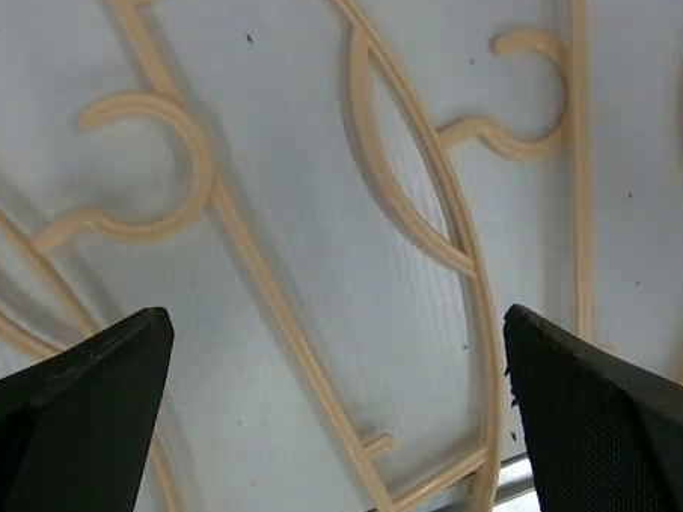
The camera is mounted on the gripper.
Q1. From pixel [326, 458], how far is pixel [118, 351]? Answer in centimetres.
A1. 20.5 centimetres

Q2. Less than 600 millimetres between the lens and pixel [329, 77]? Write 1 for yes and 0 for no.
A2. 1

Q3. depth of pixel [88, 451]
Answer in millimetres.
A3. 102 millimetres

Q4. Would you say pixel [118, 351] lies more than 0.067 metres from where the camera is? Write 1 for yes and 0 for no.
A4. 1

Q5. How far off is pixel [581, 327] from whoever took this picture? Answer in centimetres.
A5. 32.0 centimetres

